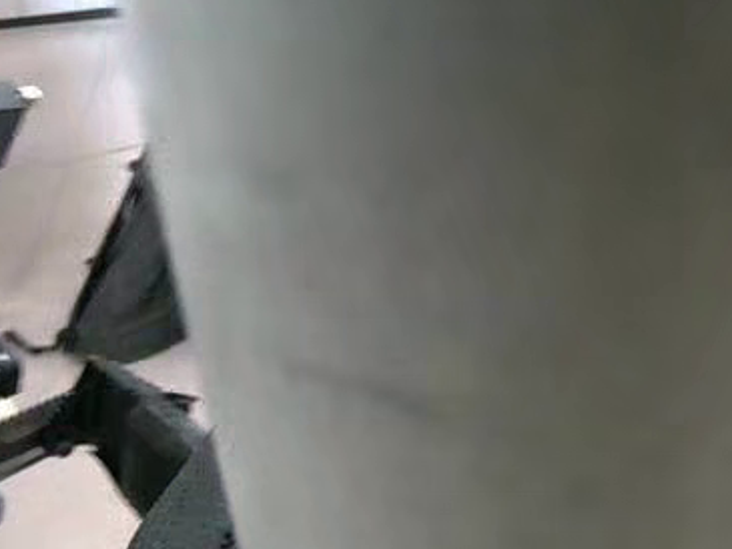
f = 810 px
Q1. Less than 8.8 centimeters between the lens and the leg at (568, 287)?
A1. Yes.

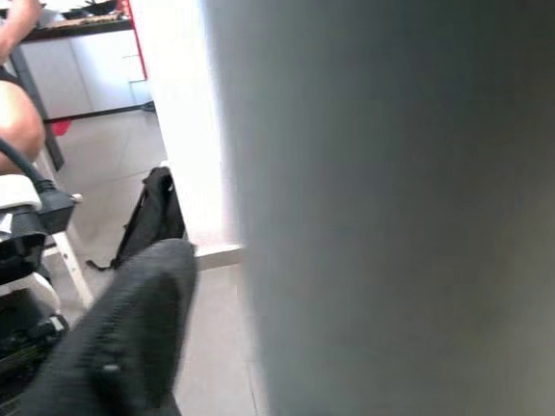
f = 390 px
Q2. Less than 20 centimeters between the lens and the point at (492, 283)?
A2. Yes.

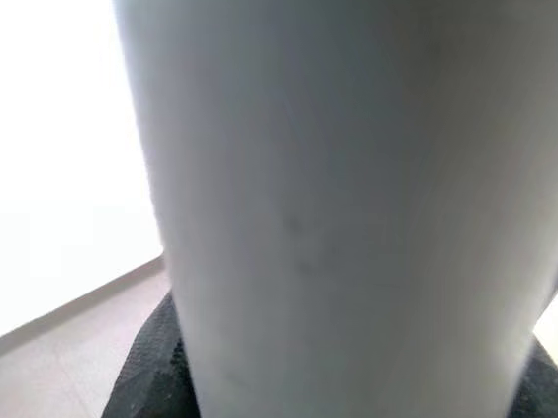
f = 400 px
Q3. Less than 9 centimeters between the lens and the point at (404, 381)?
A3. Yes.

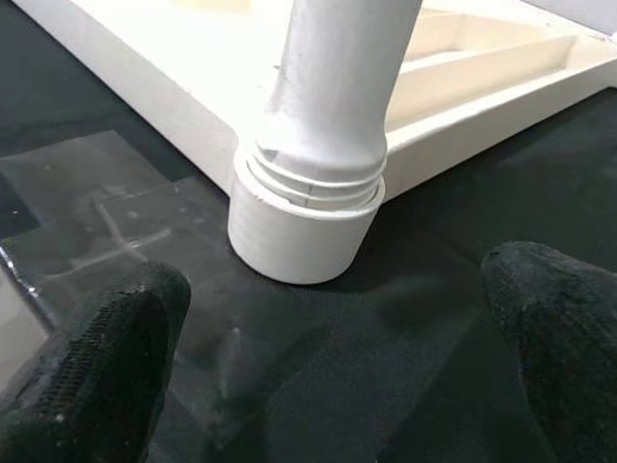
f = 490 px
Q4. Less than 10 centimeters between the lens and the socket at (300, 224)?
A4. No.

